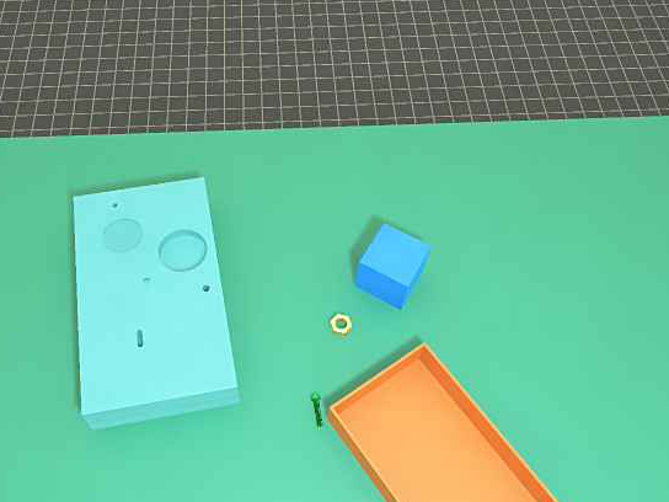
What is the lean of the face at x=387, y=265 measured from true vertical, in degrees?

90

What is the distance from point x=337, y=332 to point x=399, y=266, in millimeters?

78

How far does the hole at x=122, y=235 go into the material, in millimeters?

3

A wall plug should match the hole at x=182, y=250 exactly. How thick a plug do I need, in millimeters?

43

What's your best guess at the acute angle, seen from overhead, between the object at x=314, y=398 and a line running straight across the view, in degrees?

80

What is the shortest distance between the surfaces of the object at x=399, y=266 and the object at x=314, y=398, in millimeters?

105

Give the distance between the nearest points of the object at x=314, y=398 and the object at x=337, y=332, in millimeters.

56

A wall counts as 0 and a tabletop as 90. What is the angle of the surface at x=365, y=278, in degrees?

0

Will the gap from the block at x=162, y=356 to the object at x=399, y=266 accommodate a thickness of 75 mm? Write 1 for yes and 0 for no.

1

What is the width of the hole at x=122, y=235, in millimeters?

36

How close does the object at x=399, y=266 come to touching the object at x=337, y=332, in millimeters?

33

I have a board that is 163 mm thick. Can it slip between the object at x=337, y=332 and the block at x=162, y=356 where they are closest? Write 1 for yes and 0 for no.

0

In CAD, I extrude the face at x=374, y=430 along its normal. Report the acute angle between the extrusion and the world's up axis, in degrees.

0

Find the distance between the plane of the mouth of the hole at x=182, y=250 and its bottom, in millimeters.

11

